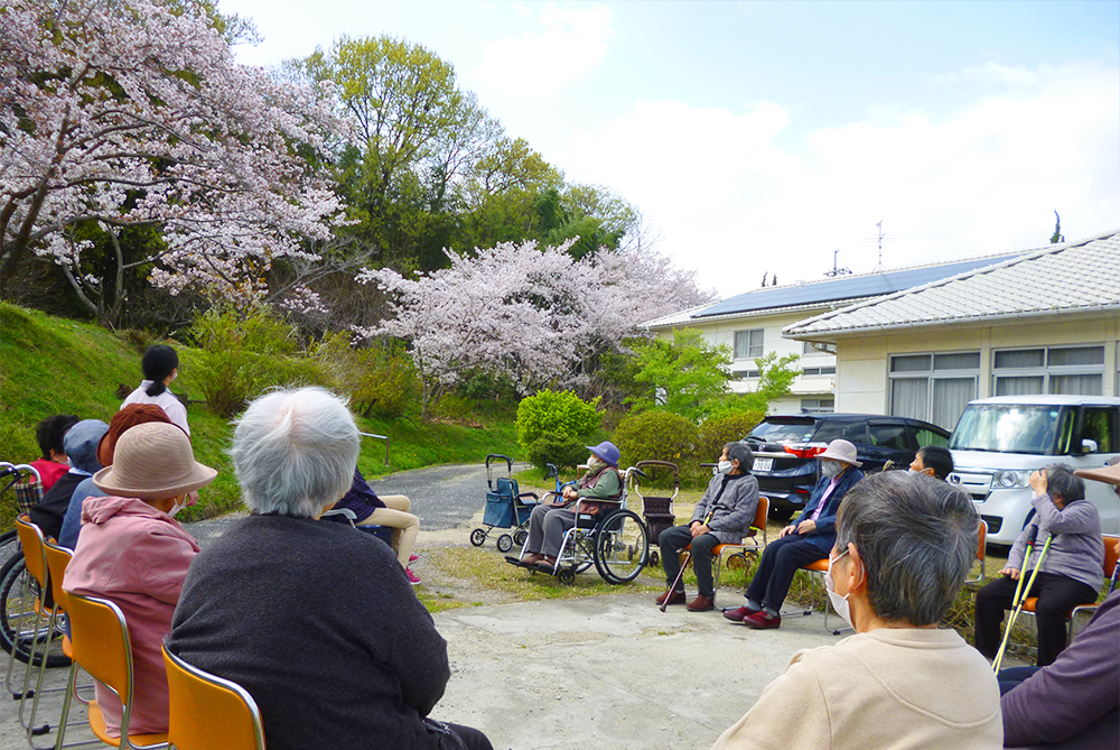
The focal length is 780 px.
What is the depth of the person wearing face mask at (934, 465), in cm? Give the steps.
Edge pixels: (915, 455), (953, 467)
Actual size ≈ 29.5 cm
Size in the image = sqrt((953 - 915)^2 + (467 - 455)^2) = 40 px
Depth = focal length * actual size / size in the image = 780 * 29.5 / 40 = 575.2 cm
